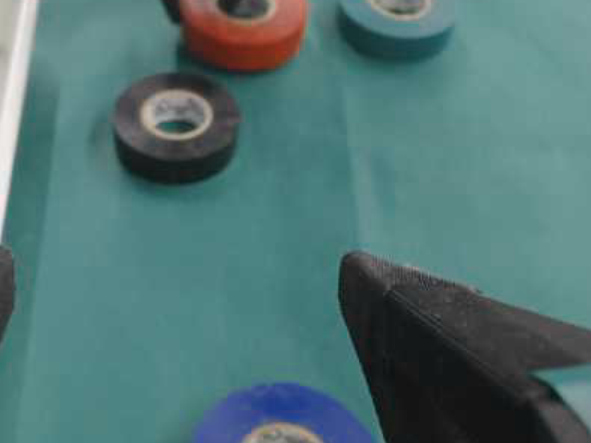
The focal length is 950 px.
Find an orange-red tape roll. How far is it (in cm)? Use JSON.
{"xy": [225, 41], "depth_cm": 53.0}
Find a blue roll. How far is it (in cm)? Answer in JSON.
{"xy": [288, 418], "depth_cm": 38.5}
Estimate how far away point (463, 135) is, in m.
0.518
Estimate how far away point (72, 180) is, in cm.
48.9
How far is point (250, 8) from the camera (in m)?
0.550
